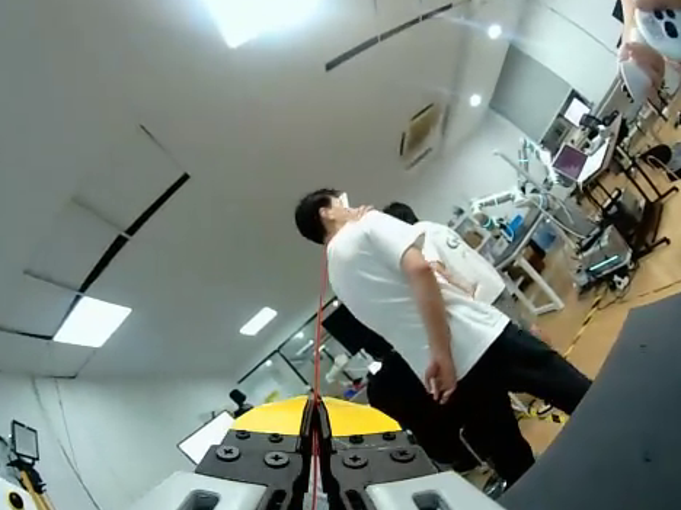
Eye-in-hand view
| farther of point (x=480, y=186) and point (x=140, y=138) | Point (x=480, y=186) |
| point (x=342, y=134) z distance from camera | 2.8 meters |
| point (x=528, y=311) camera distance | 3.1 meters |
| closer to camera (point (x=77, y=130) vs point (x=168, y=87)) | Point (x=77, y=130) |
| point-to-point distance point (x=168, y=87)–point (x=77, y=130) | 0.5 meters |
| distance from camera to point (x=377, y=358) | 1.5 meters |
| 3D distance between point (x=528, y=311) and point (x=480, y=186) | 2.4 meters |
